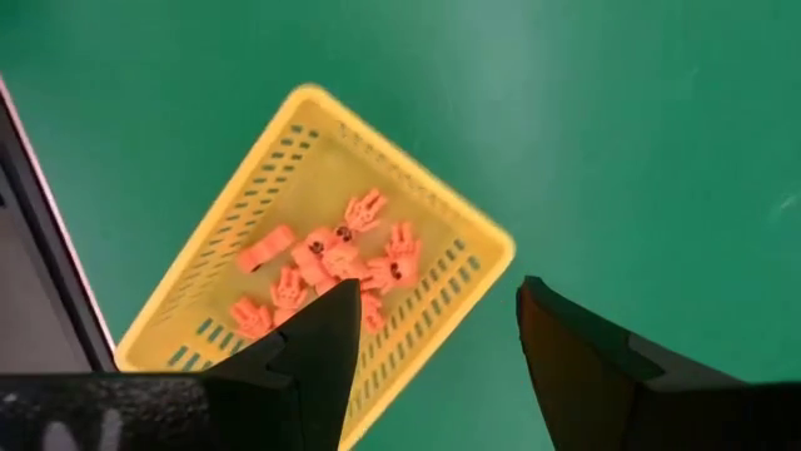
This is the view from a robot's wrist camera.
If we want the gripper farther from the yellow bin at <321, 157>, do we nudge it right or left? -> right
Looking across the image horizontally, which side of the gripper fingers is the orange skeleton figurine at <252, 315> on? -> left
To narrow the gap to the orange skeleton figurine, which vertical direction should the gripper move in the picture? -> down
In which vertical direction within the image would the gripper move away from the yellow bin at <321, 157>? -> down
